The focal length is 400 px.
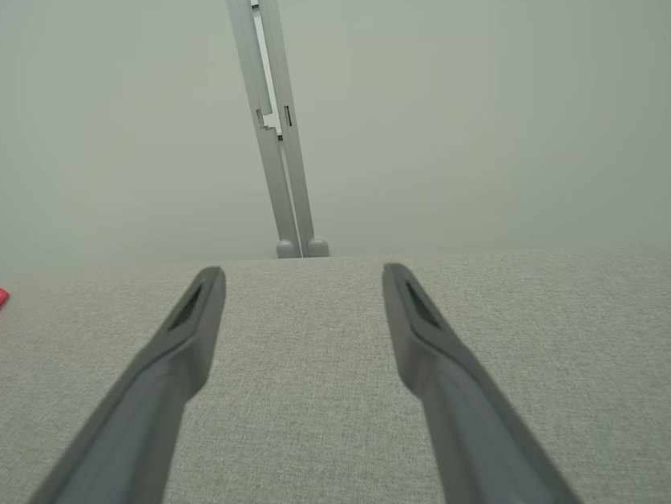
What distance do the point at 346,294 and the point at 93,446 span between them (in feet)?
1.079

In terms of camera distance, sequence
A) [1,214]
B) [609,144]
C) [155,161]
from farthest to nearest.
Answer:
[1,214], [155,161], [609,144]

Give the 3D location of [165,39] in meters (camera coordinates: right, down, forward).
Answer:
(-0.298, -0.375, 0.657)

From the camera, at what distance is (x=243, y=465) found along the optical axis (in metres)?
0.230

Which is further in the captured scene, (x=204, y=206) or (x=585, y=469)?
(x=204, y=206)

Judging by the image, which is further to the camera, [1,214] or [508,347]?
[1,214]

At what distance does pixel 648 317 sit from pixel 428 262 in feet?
0.591

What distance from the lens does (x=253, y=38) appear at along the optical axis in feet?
2.123

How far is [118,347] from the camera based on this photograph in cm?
34.1

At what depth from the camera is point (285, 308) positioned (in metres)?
0.369

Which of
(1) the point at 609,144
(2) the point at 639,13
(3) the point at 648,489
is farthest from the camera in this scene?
(1) the point at 609,144

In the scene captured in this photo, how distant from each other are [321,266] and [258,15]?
18.08 inches

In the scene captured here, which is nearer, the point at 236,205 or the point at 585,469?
the point at 585,469

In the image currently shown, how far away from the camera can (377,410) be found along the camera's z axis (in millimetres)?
257

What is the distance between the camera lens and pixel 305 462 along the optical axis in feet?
0.753

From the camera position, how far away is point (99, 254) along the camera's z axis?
2.912ft

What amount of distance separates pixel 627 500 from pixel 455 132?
583 mm

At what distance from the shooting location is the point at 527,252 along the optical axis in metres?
0.427

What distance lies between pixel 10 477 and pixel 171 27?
2.247 feet

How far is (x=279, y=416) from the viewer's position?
10.19 inches

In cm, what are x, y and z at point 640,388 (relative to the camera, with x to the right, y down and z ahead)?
(18.4, 8.3, 25.7)

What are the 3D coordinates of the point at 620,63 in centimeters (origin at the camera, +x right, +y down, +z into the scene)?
(42.1, -27.8, 61.6)

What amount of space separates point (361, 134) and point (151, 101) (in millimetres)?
401
